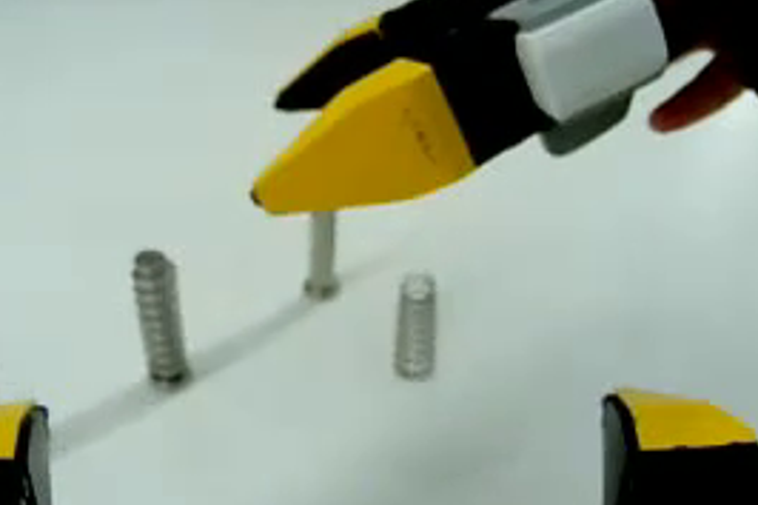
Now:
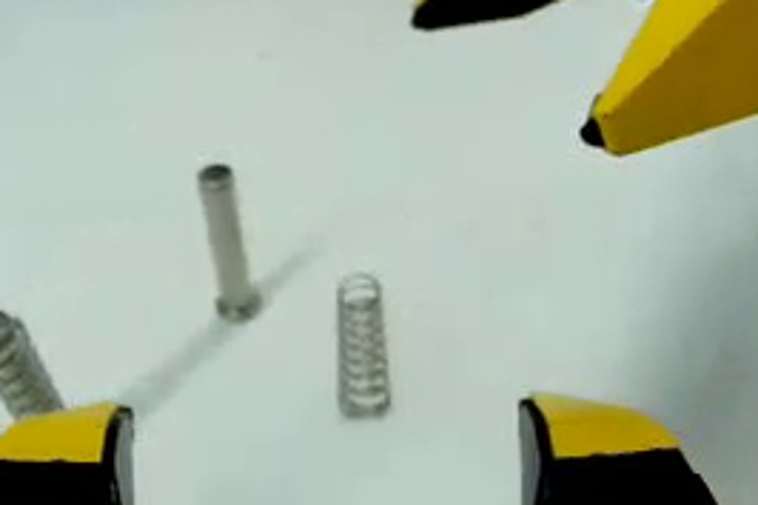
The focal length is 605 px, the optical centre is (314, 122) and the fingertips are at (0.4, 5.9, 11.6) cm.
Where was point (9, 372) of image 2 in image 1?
[155, 309]
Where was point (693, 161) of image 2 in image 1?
[708, 204]
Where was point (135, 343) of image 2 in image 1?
[235, 307]
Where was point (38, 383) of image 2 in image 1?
[173, 325]
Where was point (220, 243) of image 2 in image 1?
[320, 234]
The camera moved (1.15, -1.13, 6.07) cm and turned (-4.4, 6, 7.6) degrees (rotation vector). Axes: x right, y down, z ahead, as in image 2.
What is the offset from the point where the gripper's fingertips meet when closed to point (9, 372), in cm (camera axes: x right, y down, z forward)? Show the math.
Match in image 1: (155, 309)
Lens distortion: too large to triangulate
Estimated depth: about 13.0 cm
Right of the camera: about -7.7 cm
Down from the camera: about 6.3 cm
From the fingertips = (right, down, depth) - fingertips = (-7.7, 6.3, 13.0) - (0.4, 5.9, 11.6) = (-8.1, 0.4, 1.4) cm
Would the fingertips close on that exact spot? no
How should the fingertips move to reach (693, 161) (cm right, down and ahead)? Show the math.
Match in image 1: (708, 204)
Lens distortion: too large to triangulate
Estimated depth: about 27.3 cm
Right of the camera: about 20.0 cm
Down from the camera: about 2.0 cm
From the fingertips = (right, down, depth) - fingertips = (20.0, 2.0, 27.3) - (0.4, 5.9, 11.6) = (19.6, -3.9, 15.7) cm
Would the fingertips close on that exact spot? no
